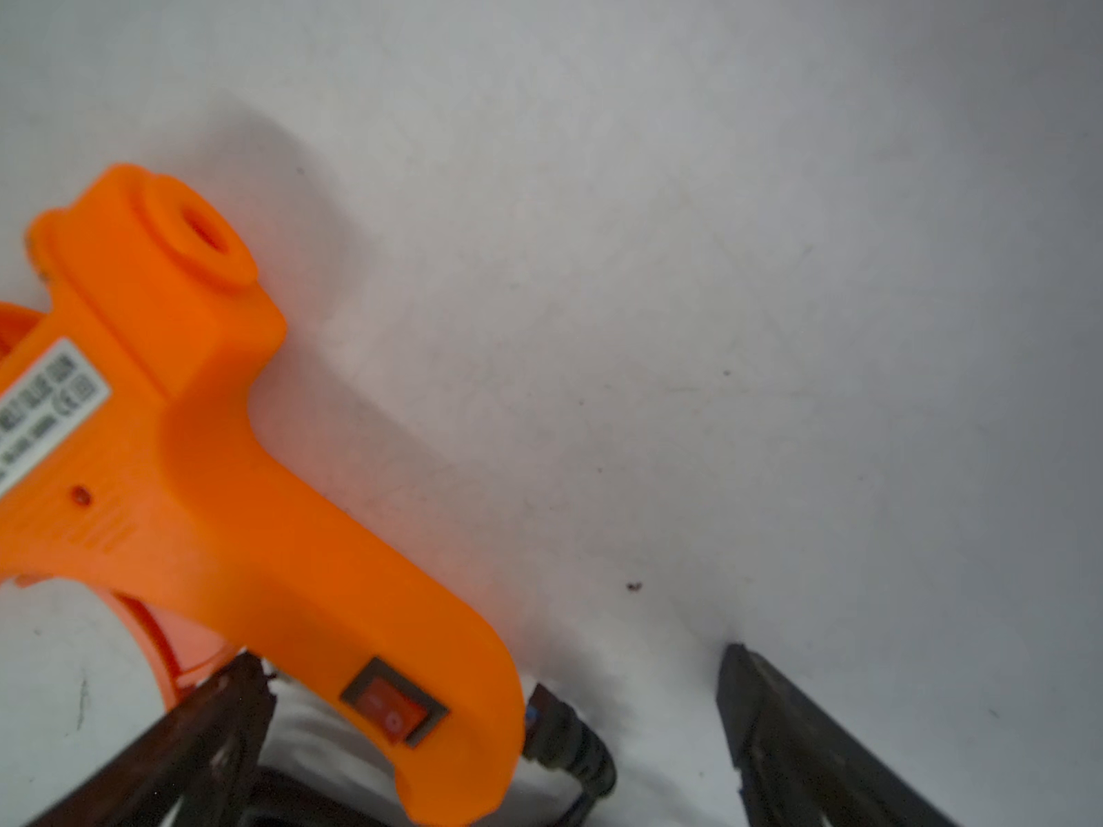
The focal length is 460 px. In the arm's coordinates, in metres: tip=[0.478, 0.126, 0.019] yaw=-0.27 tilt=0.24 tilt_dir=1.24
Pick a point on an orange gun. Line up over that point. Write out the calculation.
Orange gun: at (57, 449)
Spot straight below the gripper: (502, 677)
Gap right in the image ≈ -0.063 m
Gap up in the image ≈ 0.051 m
Image right, in the arm's axes = (cos(yaw), sin(yaw)) = (cos(-0.27), sin(-0.27)) = (0.964, -0.267)
Image up, in the arm's axes = (-sin(yaw), cos(yaw)) = (0.267, 0.964)
Move = gap right * image right + gap up * image up = -0.063 * (0.964, -0.267) + 0.051 * (0.267, 0.964) = (-0.047, 0.066) m
New position = tip + move = (0.478, 0.126) + (-0.047, 0.066) = (0.431, 0.192) m
Length of the move = sqrt((-0.047)^2 + 0.066^2) = 0.081 m
Lined up before the move (within 0.02 m)? 0.081 >= 0.02, so no
